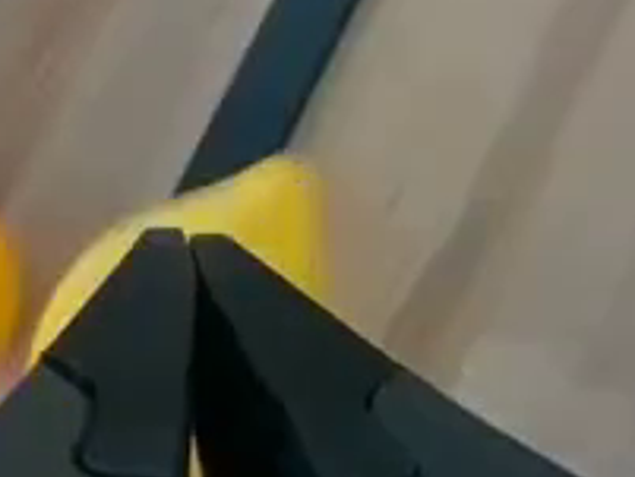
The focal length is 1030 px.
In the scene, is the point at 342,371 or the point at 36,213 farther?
the point at 36,213

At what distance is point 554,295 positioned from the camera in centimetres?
17.0

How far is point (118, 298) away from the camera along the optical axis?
0.289 feet

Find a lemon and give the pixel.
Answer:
[276, 210]

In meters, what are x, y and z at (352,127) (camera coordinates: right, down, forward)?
(0.005, -0.020, 0.185)

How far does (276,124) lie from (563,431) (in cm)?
6.8

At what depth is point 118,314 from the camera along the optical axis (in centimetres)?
8.4

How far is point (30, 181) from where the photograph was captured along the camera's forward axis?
19.7cm

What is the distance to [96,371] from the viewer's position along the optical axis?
74mm

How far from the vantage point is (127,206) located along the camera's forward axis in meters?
0.191

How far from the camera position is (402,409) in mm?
73

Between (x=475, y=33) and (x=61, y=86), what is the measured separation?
3.16 inches

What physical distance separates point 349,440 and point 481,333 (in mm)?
105

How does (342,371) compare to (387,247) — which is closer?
(342,371)

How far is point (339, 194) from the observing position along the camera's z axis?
182 millimetres

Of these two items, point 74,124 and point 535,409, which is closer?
point 535,409

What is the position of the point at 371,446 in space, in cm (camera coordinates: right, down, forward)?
(0.3, 1.3, 6.7)
